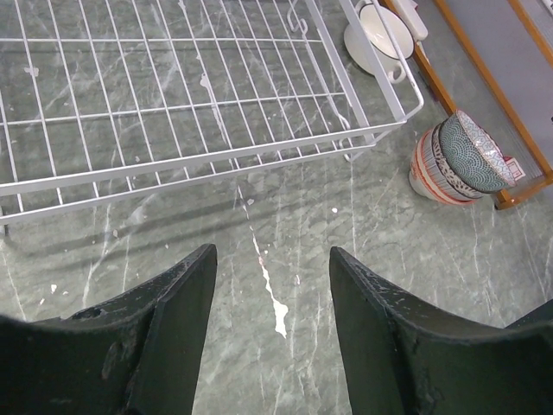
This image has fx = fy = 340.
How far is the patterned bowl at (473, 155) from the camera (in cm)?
39.9
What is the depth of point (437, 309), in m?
0.082
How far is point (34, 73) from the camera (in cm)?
34.0
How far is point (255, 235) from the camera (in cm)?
37.7
